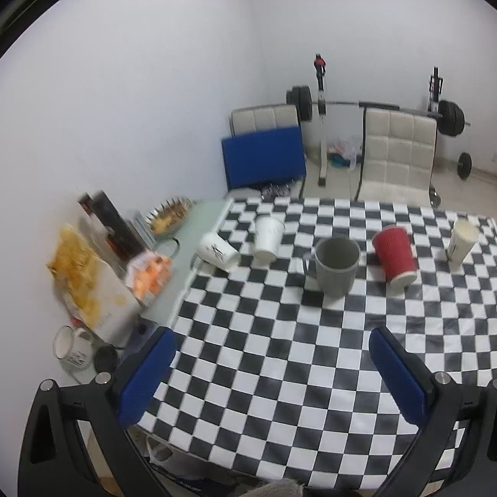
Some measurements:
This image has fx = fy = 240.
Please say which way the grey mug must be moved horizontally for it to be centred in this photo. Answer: left
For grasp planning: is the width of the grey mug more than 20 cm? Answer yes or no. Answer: no
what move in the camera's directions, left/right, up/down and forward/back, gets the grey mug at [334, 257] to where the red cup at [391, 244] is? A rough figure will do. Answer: 12 cm right / 3 cm up / 2 cm back
